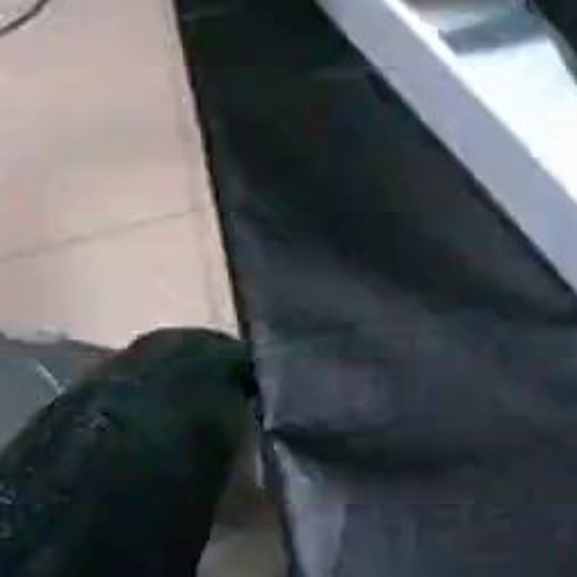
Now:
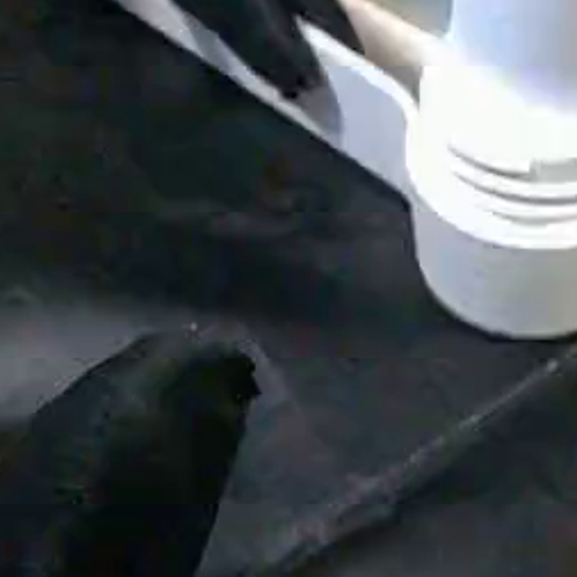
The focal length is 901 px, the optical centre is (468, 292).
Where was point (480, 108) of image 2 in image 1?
moved
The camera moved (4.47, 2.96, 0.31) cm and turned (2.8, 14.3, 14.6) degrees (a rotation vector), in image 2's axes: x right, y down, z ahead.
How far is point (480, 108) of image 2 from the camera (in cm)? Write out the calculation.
Same point in image 1: it moved, so can't triangulate
Estimated depth ≈ 17.9 cm
